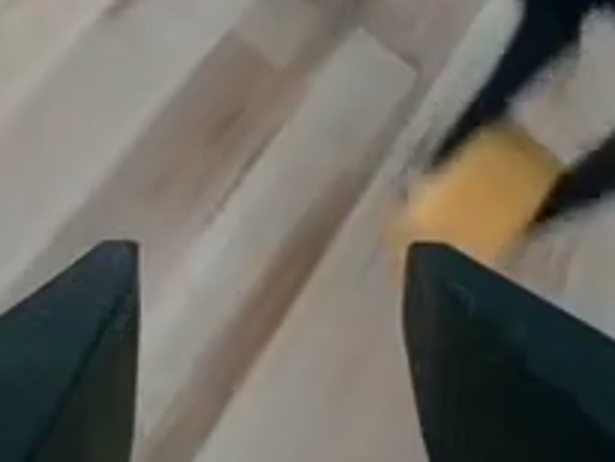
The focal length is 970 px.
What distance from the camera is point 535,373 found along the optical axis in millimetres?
80

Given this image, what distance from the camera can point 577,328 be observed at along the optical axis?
0.089 metres

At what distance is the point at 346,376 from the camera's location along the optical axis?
388mm

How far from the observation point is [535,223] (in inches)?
13.37

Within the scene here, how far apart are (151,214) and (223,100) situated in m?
0.061

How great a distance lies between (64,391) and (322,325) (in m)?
0.321

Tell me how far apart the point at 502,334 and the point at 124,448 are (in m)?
0.037

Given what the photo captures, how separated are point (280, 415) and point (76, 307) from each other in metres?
0.291

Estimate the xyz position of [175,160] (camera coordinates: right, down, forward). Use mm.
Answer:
(-53, -28, 382)

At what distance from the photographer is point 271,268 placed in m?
0.387

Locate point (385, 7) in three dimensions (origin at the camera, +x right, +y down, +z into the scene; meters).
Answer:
(0.035, -0.105, 0.453)

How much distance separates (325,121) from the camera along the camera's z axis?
419 mm

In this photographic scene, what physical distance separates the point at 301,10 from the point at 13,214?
164 mm

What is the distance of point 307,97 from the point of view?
419 millimetres

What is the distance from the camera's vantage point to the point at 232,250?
0.381 metres

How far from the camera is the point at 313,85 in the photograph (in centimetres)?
42.1

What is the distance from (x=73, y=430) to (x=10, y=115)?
1.015 ft

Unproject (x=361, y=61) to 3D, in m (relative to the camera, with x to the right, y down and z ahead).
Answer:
(0.023, -0.077, 0.437)
